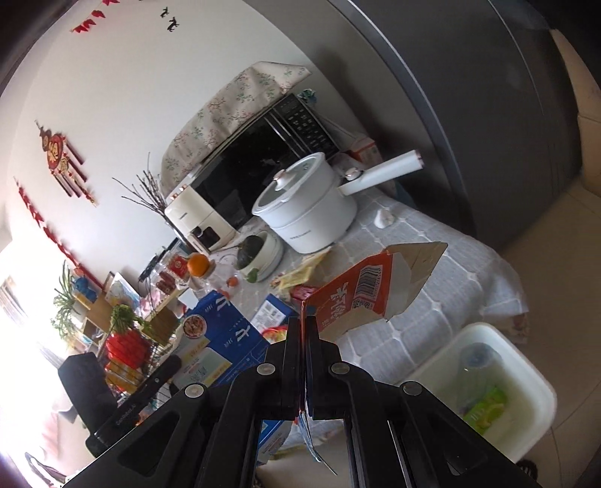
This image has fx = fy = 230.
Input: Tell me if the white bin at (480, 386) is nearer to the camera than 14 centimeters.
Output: no
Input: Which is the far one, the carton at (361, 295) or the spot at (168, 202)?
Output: the spot at (168, 202)
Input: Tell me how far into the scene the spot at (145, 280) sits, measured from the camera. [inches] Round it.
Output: about 47 inches
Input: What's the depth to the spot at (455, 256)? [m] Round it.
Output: about 0.31 meters
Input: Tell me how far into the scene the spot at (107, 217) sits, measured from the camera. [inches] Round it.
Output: about 40 inches
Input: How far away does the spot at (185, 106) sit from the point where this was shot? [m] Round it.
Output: about 0.76 meters
